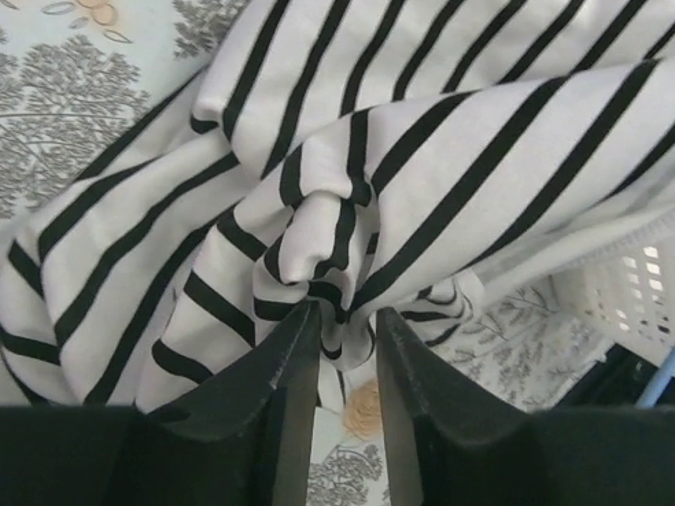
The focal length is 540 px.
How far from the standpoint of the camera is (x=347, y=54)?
184 millimetres

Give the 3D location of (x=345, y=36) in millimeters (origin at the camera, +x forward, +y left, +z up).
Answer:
(183, -3, 74)

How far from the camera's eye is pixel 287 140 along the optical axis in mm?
182

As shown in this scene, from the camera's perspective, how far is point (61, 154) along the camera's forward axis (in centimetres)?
18.9

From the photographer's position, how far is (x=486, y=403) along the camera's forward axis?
3.10 inches

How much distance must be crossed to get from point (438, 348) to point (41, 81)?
23.4cm

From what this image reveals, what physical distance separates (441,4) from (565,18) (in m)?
0.042

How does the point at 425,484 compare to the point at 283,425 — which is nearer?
the point at 425,484

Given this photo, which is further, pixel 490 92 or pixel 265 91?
pixel 265 91

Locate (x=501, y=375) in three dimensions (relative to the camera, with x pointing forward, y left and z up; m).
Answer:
(0.355, -0.109, -0.081)

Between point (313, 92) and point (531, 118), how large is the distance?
7.6cm

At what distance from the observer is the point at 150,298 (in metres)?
0.186

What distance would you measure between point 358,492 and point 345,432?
3.9cm

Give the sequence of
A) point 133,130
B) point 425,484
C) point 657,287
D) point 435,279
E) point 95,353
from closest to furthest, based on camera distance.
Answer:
point 425,484 → point 435,279 → point 95,353 → point 133,130 → point 657,287

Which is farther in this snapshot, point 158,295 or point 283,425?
point 158,295

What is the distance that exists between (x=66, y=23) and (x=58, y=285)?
9.0 centimetres

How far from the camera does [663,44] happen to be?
175 mm

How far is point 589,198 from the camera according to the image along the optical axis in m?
0.143

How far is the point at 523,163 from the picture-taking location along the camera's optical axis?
140 millimetres

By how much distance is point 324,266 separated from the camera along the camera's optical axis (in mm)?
136

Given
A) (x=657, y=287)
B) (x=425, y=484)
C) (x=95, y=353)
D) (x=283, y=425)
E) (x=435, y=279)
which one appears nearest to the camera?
(x=425, y=484)

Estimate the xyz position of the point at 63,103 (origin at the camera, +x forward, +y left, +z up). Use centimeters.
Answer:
(18.8, 9.5, 5.2)

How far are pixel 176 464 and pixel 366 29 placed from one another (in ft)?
0.557
